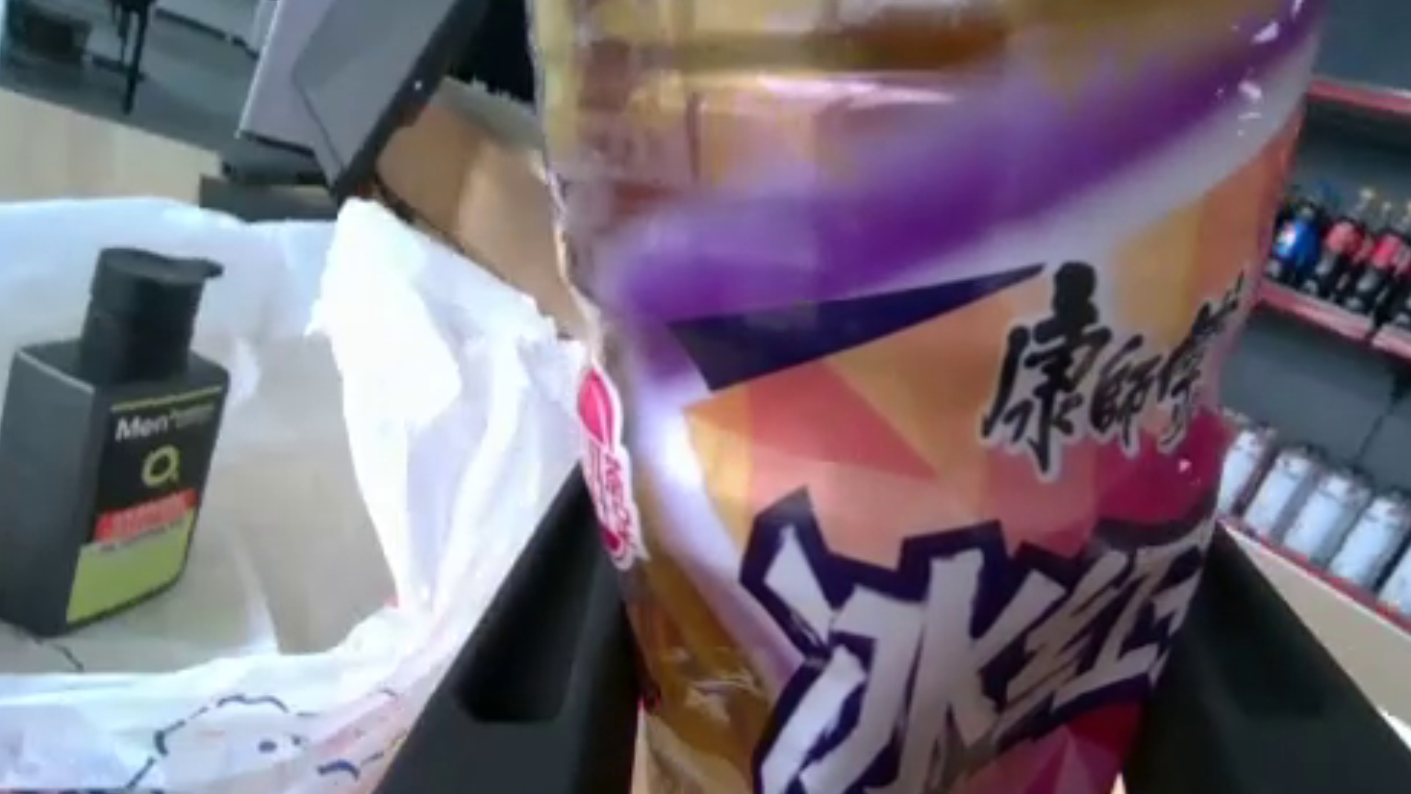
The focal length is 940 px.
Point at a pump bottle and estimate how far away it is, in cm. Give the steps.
Position in the image: (93, 446)
Endpoints: (68, 629), (143, 253)
Span in pixels = sqrt((143 - 68)**2 + (629 - 253)**2) = 383 px
True span ~ 13.4 cm
Distance from the camera = focal length * true span / span in pixels = 940 * 13.4 / 383 = 32.9 cm
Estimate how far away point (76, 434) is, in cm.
30.0
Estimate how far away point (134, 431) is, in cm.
31.3
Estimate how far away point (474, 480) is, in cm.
25.9
